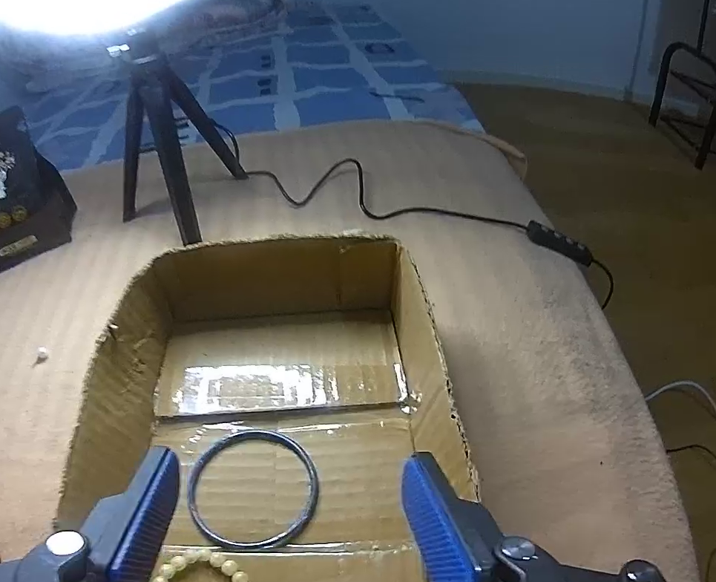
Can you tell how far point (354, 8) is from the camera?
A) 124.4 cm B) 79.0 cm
A
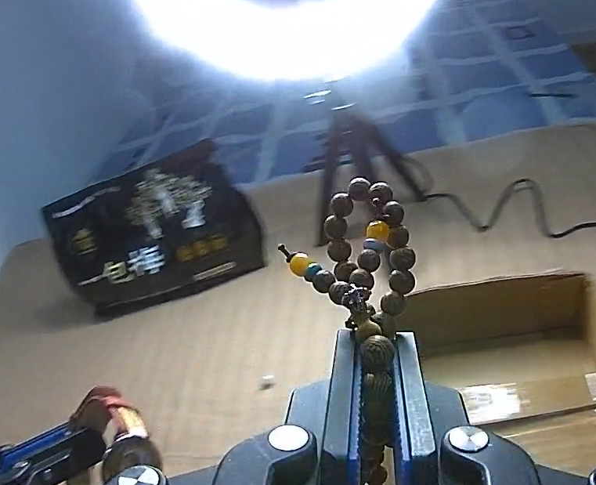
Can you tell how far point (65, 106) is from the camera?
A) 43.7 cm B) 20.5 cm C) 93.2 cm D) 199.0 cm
C
